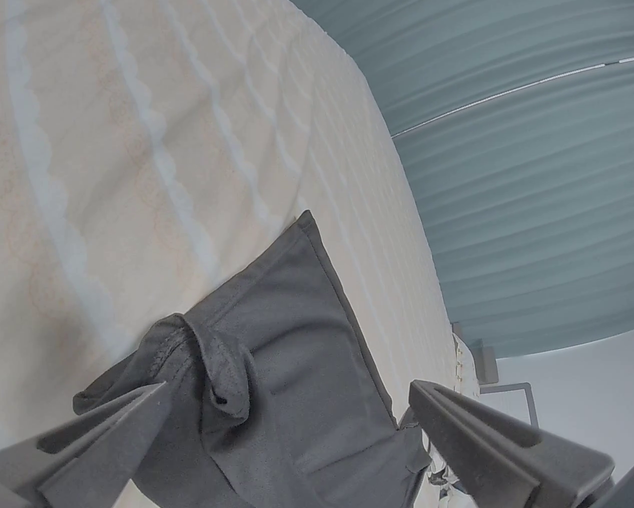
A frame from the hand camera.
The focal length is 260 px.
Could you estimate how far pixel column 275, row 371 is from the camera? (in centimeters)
Pixel column 275, row 371 sits about 18.4 cm away.

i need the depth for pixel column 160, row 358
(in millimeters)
It's 111 mm away.

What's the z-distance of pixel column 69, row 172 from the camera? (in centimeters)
It's roughly 9.4 cm from the lens.

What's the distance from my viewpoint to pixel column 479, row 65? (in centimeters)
115.8 cm.

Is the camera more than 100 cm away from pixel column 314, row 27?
no

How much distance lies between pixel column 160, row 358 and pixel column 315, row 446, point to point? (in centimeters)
roughly 16.9 cm

